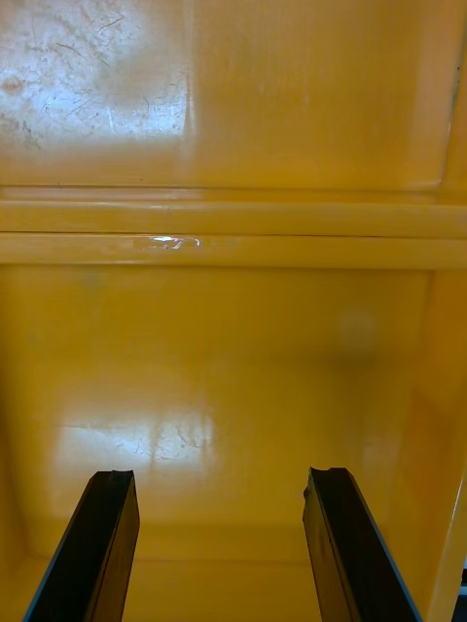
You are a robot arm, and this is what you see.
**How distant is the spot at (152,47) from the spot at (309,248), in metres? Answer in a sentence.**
distance from the spot at (309,248) to the spot at (152,47) is roughly 0.146 m

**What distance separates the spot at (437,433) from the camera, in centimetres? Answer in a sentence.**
The spot at (437,433) is at a depth of 24.3 cm.

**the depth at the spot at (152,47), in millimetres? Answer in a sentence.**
In camera coordinates, the spot at (152,47) has a depth of 211 mm.

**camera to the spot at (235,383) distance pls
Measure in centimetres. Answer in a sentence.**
The distance between the lens and the spot at (235,383) is 27.3 cm.

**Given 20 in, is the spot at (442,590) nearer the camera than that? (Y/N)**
Y

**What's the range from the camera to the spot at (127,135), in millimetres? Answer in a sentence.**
The range from the camera to the spot at (127,135) is 225 mm.

